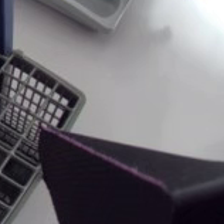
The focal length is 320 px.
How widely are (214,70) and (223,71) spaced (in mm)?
17

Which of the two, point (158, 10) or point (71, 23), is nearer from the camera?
point (71, 23)

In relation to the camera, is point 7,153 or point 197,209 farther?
point 7,153

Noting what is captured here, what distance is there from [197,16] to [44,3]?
266 mm

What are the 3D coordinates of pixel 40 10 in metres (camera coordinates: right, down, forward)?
(-0.093, -0.137, 0.412)

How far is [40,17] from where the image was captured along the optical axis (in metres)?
0.41

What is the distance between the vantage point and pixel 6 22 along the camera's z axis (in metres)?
0.19

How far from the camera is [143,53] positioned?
1.430ft

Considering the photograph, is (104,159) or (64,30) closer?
(104,159)

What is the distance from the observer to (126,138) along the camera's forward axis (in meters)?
0.36

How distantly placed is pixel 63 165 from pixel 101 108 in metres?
0.28

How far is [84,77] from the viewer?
1.255ft

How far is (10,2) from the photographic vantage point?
175 millimetres

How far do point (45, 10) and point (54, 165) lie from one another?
35.7cm

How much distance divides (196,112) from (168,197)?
382 millimetres

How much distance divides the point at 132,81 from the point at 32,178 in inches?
9.60

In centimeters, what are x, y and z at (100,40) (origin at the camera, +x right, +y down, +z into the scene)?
(-1.5, -9.3, 42.0)

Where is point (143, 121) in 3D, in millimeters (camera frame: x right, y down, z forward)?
(39, 11, 384)

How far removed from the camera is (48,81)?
0.737 ft

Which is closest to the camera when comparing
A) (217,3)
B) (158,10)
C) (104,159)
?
(104,159)

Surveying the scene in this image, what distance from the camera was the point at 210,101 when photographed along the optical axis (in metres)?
0.44

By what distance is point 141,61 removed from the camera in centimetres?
42.6

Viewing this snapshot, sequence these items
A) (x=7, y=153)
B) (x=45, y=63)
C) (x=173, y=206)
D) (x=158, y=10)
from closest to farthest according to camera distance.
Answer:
1. (x=173, y=206)
2. (x=7, y=153)
3. (x=45, y=63)
4. (x=158, y=10)
